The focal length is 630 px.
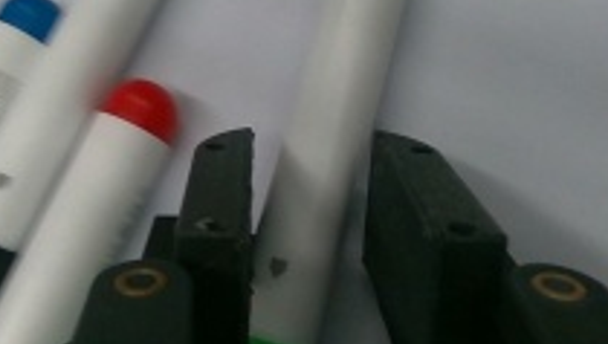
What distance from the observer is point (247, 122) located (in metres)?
0.124

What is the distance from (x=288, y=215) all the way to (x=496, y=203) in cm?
4.0

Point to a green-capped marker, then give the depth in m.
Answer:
[360, 7], 0.121 m

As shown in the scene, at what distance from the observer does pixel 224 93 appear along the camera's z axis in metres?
0.126

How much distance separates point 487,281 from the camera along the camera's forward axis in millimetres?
73

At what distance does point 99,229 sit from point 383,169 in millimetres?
54

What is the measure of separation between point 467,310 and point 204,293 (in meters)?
0.030

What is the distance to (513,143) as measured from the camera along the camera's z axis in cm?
11.9

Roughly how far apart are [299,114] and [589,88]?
54 millimetres

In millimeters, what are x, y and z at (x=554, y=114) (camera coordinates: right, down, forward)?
(46, -11, 120)

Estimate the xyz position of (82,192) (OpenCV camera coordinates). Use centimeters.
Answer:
(-4.0, 0.4, 11.1)

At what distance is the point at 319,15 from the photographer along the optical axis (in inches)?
4.95

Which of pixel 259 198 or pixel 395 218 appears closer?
pixel 395 218

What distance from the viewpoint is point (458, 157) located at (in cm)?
12.0

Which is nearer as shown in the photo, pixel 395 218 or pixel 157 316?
pixel 157 316

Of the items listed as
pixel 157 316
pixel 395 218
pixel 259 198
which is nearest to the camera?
pixel 157 316

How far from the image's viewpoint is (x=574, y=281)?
0.234 feet

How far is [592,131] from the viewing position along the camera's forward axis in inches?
4.68
